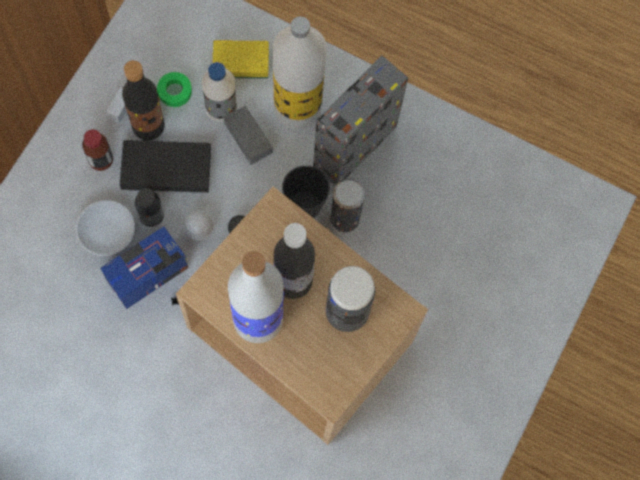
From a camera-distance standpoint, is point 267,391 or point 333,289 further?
point 267,391

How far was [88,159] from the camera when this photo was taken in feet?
6.721

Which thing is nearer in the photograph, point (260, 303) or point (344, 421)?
point (260, 303)

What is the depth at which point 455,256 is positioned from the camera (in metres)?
2.059

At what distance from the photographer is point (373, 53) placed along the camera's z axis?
119.70 inches

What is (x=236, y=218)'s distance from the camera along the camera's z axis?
202.6 centimetres

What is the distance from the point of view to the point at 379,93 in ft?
6.303

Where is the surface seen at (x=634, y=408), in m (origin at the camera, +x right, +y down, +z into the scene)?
(0.746, 0.400, 2.777)

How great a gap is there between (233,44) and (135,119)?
251mm

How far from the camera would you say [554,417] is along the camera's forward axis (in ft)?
9.070

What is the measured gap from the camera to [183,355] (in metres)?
1.990

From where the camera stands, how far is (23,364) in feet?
6.486

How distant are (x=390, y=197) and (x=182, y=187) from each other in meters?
0.369

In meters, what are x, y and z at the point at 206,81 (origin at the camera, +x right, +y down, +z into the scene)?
(-0.195, -0.272, 2.011)

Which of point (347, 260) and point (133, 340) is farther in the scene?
point (133, 340)

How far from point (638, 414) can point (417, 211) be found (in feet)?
3.329

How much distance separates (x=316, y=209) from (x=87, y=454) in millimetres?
558

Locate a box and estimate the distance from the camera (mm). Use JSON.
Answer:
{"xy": [165, 166], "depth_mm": 2068}
